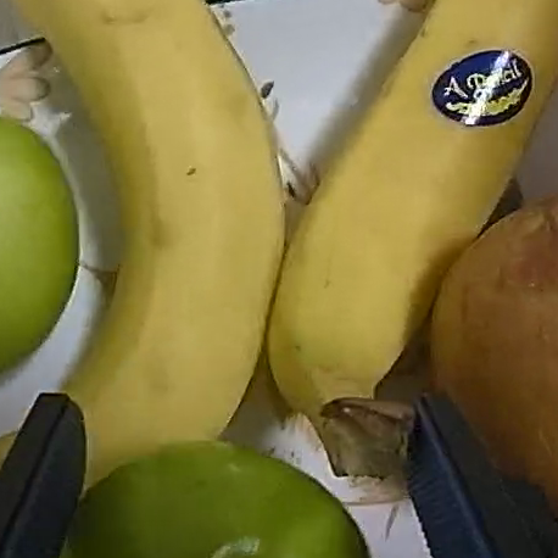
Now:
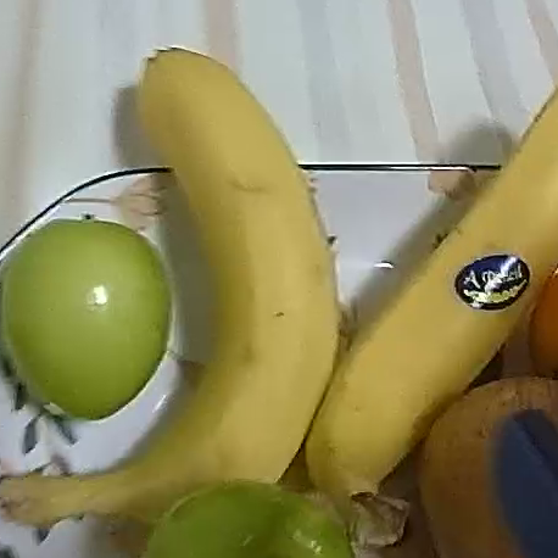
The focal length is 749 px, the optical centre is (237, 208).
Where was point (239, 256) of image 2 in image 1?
[128, 106]
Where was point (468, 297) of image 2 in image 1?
[455, 113]
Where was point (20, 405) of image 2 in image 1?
out of view
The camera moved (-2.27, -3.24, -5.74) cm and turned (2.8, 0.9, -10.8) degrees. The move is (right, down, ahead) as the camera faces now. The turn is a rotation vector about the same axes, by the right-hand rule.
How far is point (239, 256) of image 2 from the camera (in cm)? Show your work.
Same point in image 1: (128, 106)
Lens distortion: small
Corrected for the turn = (128, 106) rotated by (-2.8, -0.9, 10.8) degrees = (134, 123)
Shift in y = 123 - 256 = -133 px
Pixels from centre = 123 - 208 = -85 px
Depth = (focal length * move down - pixels from centre * move ahead) / shift = (749 * (-3.24) - (-85) * (-5.74)) / (-133) = (-2426.76 - 487.9) / (-133) = -2914.66 / (-133) = 21.9 cm
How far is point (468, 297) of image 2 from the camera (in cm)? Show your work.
Same point in image 1: (455, 113)
Lens distortion: too large to triangulate
Depth by eye ~ 22.4 cm
